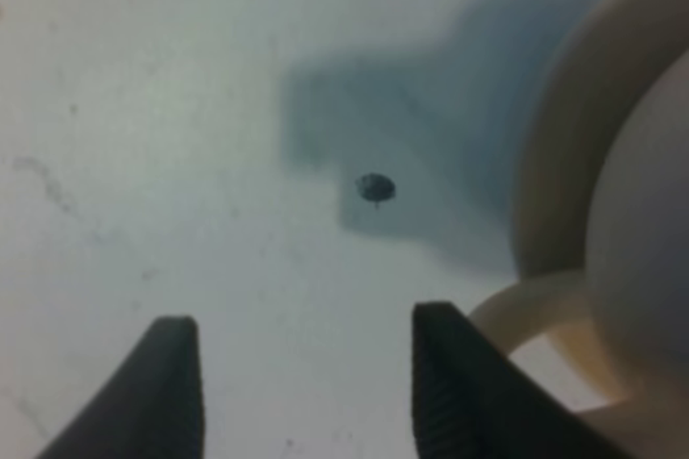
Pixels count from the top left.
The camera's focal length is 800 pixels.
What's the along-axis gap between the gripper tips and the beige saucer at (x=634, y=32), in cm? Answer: 3.9 cm
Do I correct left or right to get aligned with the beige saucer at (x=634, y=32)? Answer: Right
